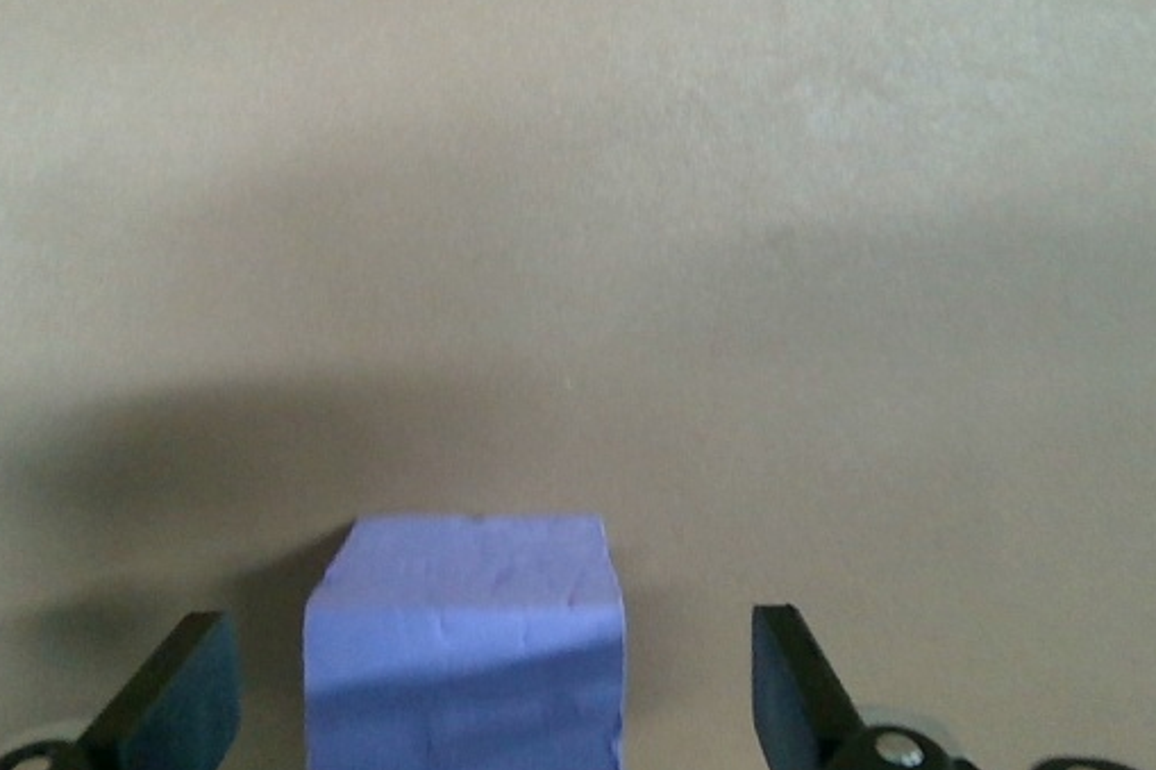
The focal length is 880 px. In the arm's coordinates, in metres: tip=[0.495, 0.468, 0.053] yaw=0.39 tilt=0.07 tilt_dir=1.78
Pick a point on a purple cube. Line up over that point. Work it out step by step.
Purple cube: pixel (464, 682)
Going straight down, the gripper lands at: (496, 618)
Offset right in the image ≈ -0.006 m
Offset up in the image ≈ -0.009 m
Image right, in the arm's axes = (cos(yaw), sin(yaw)) = (cos(0.39), sin(0.39)) = (0.925, 0.380)
Image up, in the arm's axes = (-sin(yaw), cos(yaw)) = (-0.380, 0.925)
Move = offset right × image right + offset up × image up = -0.006 × (0.925, 0.380) + (-0.009) × (-0.380, 0.925) = (-0.002, -0.011) m
Target = tip + move = (0.495, 0.468) + (-0.002, -0.011) = (0.493, 0.457) m
Length of the move = √((-0.002)² + (-0.011)²) = 0.011 m
Lined up to begin with (within 0.02 m)? 0.011 < 0.02, so yes
